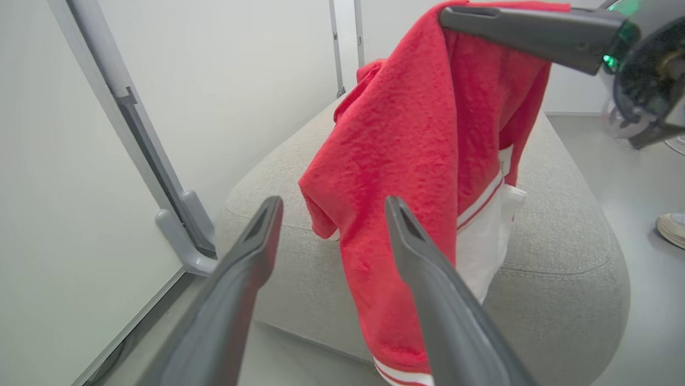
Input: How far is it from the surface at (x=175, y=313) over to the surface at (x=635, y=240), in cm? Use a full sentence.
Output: Measured in 3D, the distance from the surface at (x=175, y=313) to the surface at (x=635, y=240) is 120.1 centimetres.
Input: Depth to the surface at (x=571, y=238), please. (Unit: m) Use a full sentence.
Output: From the viewpoint of this photo, the surface at (x=571, y=238) is 0.267 metres away.
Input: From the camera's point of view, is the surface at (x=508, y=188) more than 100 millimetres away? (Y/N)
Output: Y
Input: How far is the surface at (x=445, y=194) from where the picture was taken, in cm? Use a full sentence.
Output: The estimated depth of the surface at (x=445, y=194) from the camera is 15.7 centimetres.
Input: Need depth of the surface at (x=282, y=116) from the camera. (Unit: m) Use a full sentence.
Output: The z-distance from the camera to the surface at (x=282, y=116) is 1.005 metres.
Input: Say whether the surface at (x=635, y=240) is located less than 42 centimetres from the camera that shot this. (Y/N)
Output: N
